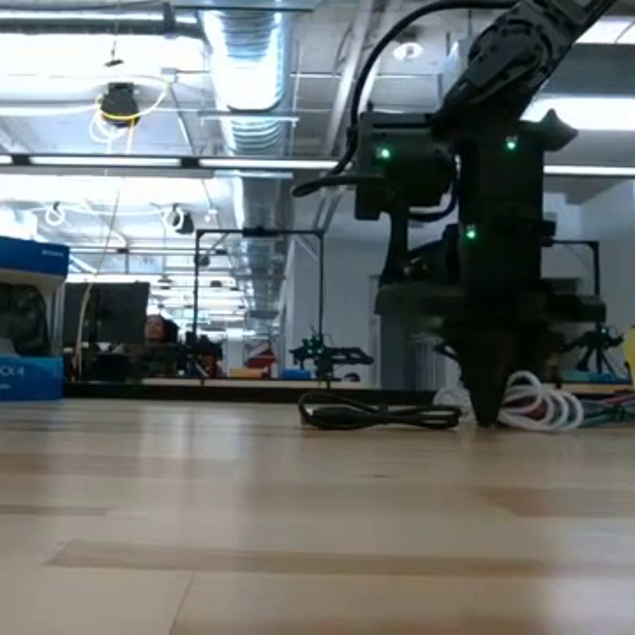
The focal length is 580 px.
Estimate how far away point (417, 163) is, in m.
0.394
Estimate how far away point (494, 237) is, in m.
0.389
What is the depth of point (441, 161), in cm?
39.2
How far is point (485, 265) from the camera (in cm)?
39.1
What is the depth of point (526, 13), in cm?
39.5
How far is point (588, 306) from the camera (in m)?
0.415
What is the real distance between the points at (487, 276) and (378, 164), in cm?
10.6
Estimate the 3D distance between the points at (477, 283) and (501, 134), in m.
0.101
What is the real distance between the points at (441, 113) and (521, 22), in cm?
8.1
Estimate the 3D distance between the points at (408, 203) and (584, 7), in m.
0.181
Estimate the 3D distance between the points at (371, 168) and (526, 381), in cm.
18.5
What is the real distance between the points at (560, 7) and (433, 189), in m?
0.157
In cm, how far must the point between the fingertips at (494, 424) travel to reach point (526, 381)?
3.8
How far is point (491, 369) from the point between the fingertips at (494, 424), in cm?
4.9
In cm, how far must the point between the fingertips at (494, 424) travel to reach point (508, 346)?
6.6
